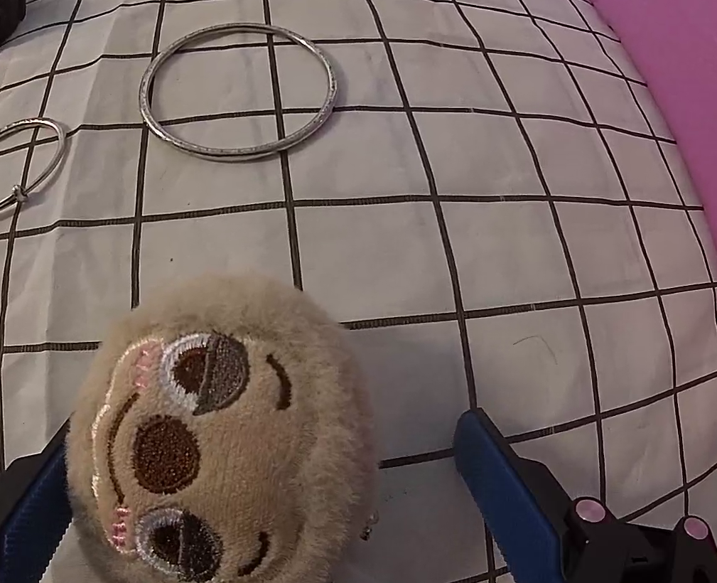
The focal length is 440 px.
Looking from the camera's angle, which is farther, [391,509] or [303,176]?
[303,176]

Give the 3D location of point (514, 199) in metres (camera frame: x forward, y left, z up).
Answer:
(0.143, -0.055, 0.032)

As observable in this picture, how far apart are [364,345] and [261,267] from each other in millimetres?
36

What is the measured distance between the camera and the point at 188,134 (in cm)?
13.0

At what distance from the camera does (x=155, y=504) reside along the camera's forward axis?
0.062 meters

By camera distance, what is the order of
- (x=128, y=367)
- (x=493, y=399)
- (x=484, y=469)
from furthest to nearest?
(x=493, y=399) > (x=484, y=469) > (x=128, y=367)

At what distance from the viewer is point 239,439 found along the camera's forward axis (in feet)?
0.225

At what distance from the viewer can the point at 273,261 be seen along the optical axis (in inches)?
4.77

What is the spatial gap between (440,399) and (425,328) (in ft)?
0.068

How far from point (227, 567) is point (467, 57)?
0.632 feet

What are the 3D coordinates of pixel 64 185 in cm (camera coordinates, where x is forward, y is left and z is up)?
(11.6, 9.4, 3.6)

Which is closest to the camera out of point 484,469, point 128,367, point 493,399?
point 128,367

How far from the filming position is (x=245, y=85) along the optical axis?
0.461ft

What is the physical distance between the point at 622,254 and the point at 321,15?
0.506 ft

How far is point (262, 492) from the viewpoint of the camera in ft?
0.218

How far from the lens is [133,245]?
11.5cm

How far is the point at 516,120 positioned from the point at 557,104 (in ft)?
0.099

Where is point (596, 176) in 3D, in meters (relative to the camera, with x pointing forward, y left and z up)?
(0.156, -0.099, 0.046)

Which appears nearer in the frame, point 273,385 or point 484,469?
point 273,385

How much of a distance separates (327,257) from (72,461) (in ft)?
0.279

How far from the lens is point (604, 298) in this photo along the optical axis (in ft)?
0.454

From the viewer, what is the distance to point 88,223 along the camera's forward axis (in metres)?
0.114
